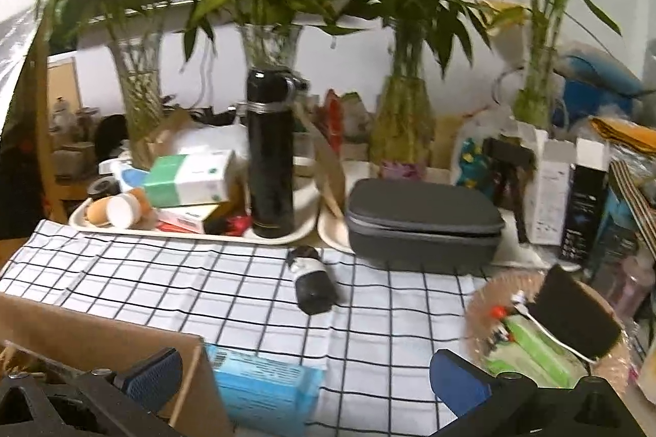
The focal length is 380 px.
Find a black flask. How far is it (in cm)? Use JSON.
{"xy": [269, 87], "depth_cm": 42.5}
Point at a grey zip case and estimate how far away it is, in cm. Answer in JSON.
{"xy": [407, 225], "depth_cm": 43.9}
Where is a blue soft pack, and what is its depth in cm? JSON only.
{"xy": [269, 396], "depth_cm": 33.0}
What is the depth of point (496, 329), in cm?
39.0
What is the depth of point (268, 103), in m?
0.436
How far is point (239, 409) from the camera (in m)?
0.320
